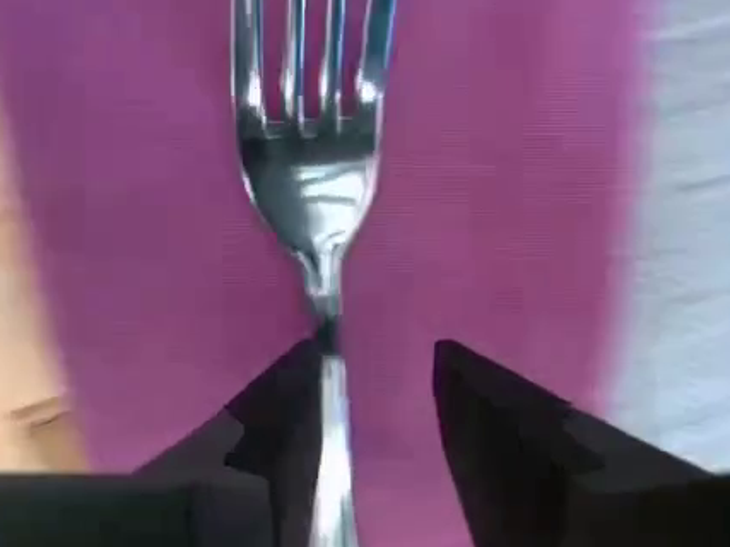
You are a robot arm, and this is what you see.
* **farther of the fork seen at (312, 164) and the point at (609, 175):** the point at (609, 175)
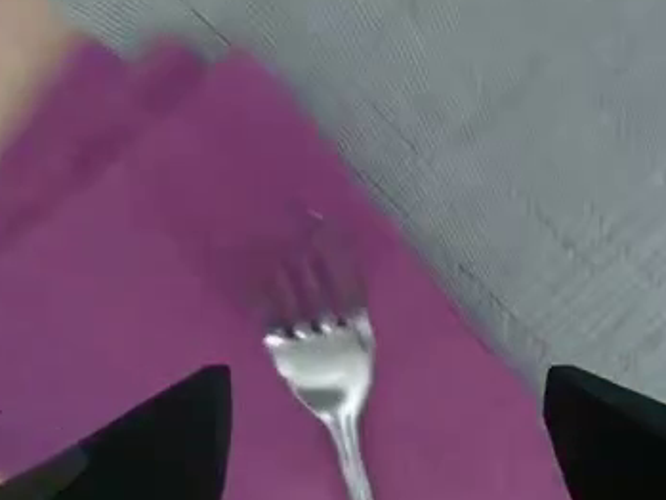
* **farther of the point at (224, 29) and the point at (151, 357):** the point at (151, 357)
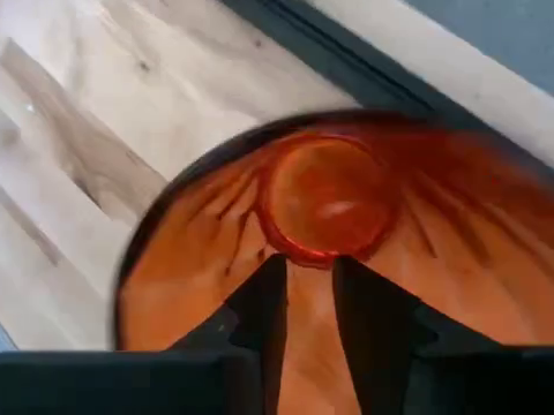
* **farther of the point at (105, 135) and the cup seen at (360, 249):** the point at (105, 135)
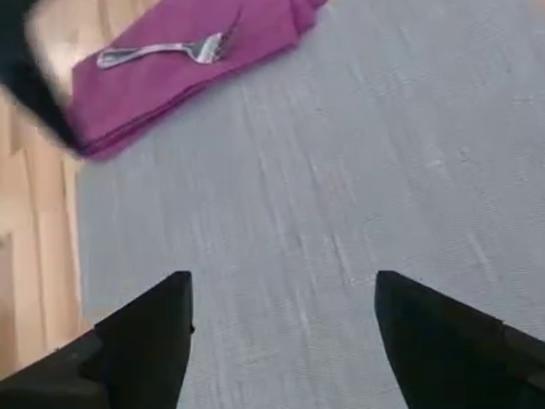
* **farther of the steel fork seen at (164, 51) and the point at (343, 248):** the steel fork seen at (164, 51)
